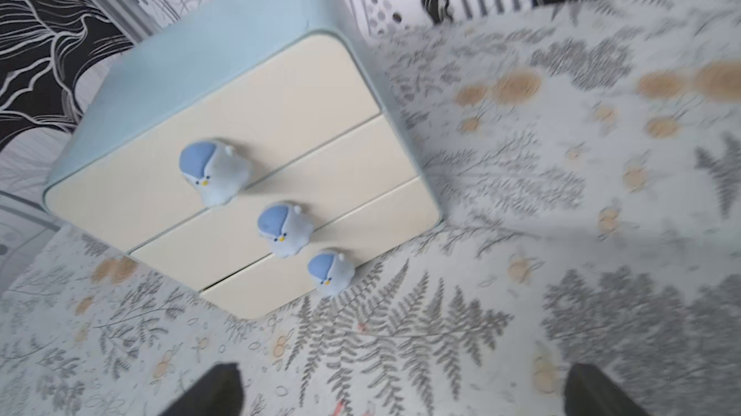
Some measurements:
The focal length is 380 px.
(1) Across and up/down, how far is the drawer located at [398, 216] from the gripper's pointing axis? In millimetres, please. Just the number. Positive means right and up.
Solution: (-5, -53)
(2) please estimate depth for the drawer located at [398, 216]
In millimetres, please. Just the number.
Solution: 257
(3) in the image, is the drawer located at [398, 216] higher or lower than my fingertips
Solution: higher
